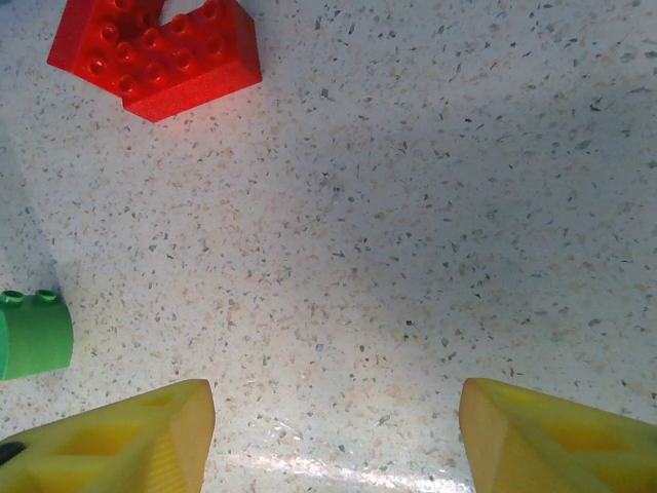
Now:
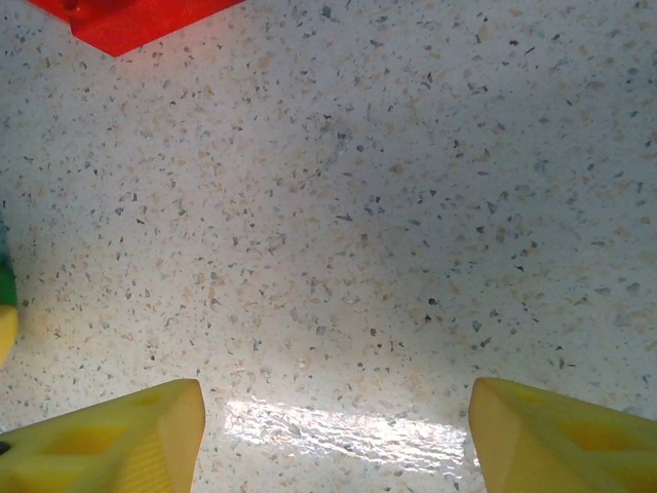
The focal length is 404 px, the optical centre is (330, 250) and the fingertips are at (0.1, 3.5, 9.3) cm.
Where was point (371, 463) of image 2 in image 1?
[360, 460]
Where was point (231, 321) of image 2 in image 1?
[245, 341]
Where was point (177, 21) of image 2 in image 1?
[206, 96]
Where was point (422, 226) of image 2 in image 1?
[400, 262]
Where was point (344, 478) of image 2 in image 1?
[338, 473]
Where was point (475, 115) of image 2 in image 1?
[440, 175]
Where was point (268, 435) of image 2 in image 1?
[274, 438]
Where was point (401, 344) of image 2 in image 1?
[385, 358]
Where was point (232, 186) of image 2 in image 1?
[247, 228]
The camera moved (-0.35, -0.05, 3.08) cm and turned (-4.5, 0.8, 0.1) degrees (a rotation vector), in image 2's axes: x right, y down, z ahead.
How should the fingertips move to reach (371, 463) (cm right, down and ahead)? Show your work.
In image 1: (360, 460)
Lens distortion: small
Without the rotation = (360, 460) rotated by (4.5, -0.8, -0.1) degrees = (354, 421)
Shift in y = 421 - 463 = -42 px
Pixels from centre = 421 - 250 = 171 px
Depth = (focal length * move down - pixels from centre * move ahead) / shift = (404 * (-0.05) - 171 * 3.08) / (-42) = (-20.2 - 526.68) / (-42) = -546.88 / (-42) = 13.0 cm
Right of the camera = (x - centre x) * depth / focal length = (371 - 330) * 13.0 / 404 = 1.3 cm
Down from the camera = (y - centre y) * depth / focal length = (463 - 250) * 13.0 / 404 = 6.9 cm
Offset = (right, down, depth) - fingertips = (1.3, 6.9, 13.0) - (0.1, 3.5, 9.3) = (1.2, 3.4, 3.7) cm
Is that point where the fingertips would close? no
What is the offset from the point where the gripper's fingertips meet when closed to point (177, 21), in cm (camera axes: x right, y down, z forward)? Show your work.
In image 1: (206, 96)
Lens distortion: small
Without the rotation = (206, 96) rotated by (4.5, -0.8, -0.1) degrees = (195, 58)
Shift in y = 58 - 21 = 37 px
Pixels from centre = 58 - 250 = -192 px
Depth = (focal length * move down - pixels from centre * move ahead) / shift = (404 * (-0.05) - (-192) * 3.08) / 37 = (-20.2 - (-591.36)) / 37 = 571.16 / 37 = 15.4 cm
Right of the camera: about -5.9 cm
Down from the camera: about -8.9 cm
Offset = (right, down, depth) - fingertips = (-5.9, -8.9, 15.4) - (0.1, 3.5, 9.3) = (-6.0, -12.4, 6.1) cm
Is that point where the fingertips would close? no
